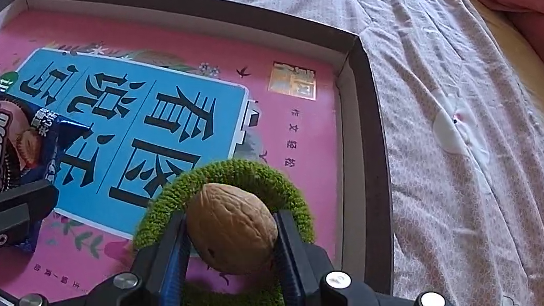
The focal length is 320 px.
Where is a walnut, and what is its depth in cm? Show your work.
Position in the image: (232, 228)
Endpoints: (186, 223), (276, 237)
Apparent size = sqrt((276 - 186)**2 + (237 - 223)**2) = 91 px
Actual size ~ 3.1 cm
Distance from the camera = focal length * actual size / apparent size = 320 * 3.1 / 91 = 10.9 cm
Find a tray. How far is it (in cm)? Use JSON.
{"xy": [366, 107], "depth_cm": 17.8}
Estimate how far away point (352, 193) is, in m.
0.16
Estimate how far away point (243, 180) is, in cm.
13.9
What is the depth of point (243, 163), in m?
0.14
